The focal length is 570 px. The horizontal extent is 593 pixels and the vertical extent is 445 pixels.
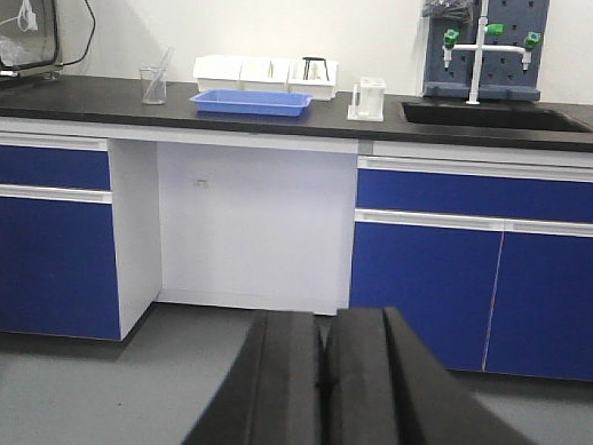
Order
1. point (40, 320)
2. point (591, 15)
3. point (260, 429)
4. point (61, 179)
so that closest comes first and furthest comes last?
point (260, 429) → point (61, 179) → point (40, 320) → point (591, 15)

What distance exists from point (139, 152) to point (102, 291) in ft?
1.380

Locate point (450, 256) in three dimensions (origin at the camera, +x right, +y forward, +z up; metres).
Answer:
(0.411, 1.498, -0.092)

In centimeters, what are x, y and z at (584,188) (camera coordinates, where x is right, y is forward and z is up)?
(72.0, 139.0, 8.6)

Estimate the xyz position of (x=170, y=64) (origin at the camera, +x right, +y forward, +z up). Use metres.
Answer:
(-0.476, 2.143, 0.597)

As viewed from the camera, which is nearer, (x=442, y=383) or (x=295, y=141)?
(x=442, y=383)

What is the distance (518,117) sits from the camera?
181.3 cm

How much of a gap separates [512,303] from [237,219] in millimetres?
913

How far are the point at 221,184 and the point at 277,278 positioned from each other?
15.03 inches

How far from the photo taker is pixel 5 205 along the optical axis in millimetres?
1622

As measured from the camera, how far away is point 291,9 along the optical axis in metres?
2.019

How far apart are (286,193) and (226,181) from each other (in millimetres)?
206

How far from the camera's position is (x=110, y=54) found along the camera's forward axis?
2173 mm

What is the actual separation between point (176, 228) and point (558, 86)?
1442mm

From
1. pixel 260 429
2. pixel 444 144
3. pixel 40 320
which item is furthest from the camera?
pixel 40 320

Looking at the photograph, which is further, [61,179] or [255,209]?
[255,209]

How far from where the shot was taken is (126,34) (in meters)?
2.139

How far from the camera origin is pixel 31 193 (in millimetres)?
1599

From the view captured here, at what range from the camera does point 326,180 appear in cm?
184.2

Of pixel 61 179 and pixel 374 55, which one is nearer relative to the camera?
pixel 61 179

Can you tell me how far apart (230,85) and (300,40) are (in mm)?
361

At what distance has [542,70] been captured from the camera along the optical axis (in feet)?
6.477

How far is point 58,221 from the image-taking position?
63.70 inches
